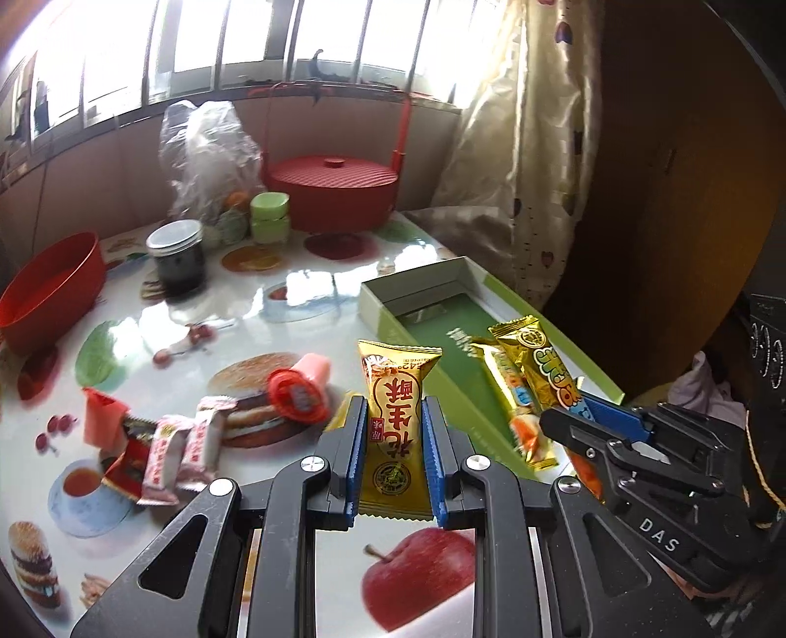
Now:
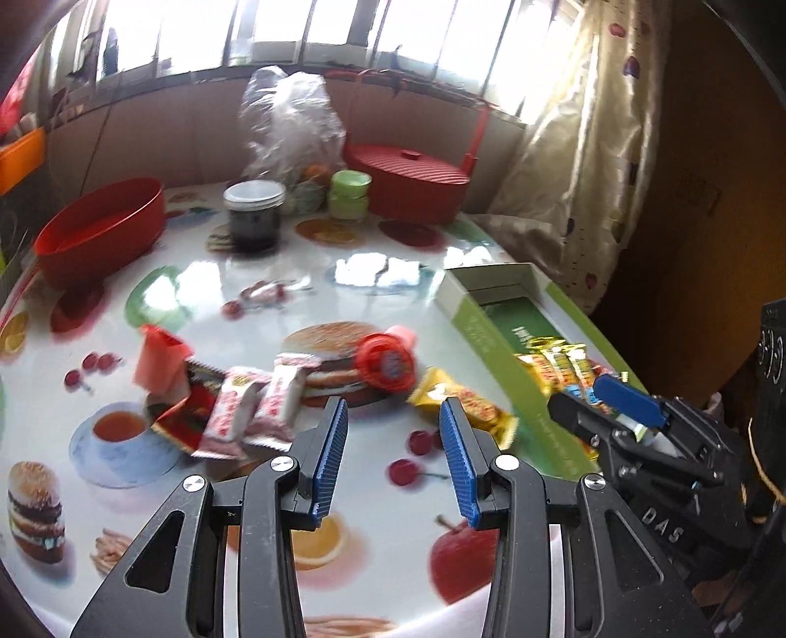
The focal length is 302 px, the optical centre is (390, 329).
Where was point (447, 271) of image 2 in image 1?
[363, 284]
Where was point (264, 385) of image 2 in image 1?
[189, 432]
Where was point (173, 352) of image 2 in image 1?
[109, 410]
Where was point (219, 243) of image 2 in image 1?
[151, 290]
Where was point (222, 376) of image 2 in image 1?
[154, 426]
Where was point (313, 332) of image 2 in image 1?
[234, 370]
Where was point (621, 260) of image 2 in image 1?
[578, 232]
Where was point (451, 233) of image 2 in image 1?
[382, 237]
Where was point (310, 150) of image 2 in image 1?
[229, 179]
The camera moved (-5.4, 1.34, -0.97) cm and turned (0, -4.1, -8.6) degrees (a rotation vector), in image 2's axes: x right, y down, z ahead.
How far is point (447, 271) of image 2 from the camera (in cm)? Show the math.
Same point in image 1: (363, 284)
Lens distortion: small
Without the rotation = (363, 284) rotated by (0, 4.1, 8.6) degrees = (392, 282)
Shift in x = 392 - 447 = -55 px
Pixels from centre = 392 - 390 = 2 px
Depth = (focal length · move right - pixels from centre · move ahead) / shift = (302 · (-5.4) - 2 · (-0.97)) / (-55) = (-1630.8 - (-1.94)) / (-55) = -1628.86 / (-55) = 29.6 cm
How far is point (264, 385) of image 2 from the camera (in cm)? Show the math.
Same point in image 1: (189, 432)
Lens distortion: too large to triangulate
Estimated depth ≈ 18.5 cm
